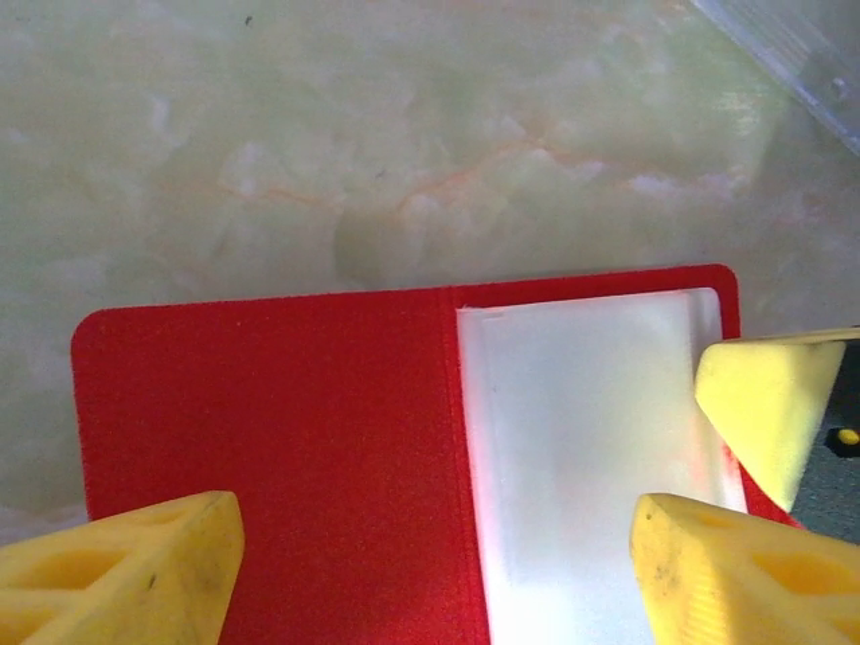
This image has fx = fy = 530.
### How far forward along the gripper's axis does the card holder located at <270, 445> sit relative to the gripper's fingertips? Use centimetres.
roughly 1.4 centimetres

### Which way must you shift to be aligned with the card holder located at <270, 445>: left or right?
left

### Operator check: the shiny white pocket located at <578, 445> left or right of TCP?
right

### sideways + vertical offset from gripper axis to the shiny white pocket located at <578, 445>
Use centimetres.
right: 3.6 centimetres, down: 2.1 centimetres

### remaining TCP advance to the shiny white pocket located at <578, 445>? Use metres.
roughly 0.034 metres

